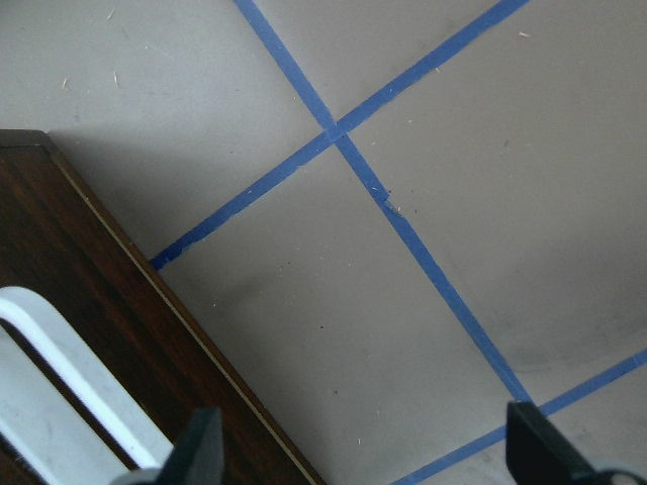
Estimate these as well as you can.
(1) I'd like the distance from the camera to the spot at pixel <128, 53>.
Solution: 30.0 cm
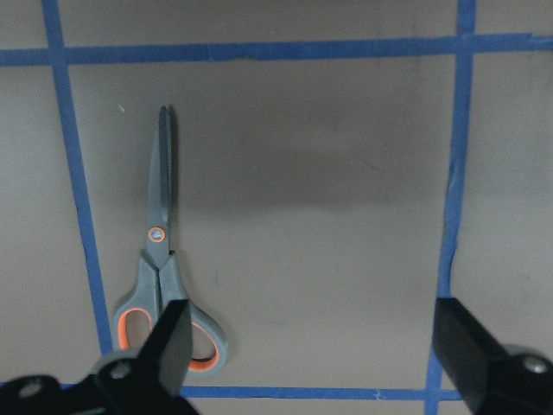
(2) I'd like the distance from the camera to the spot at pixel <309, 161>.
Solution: 24.7 cm
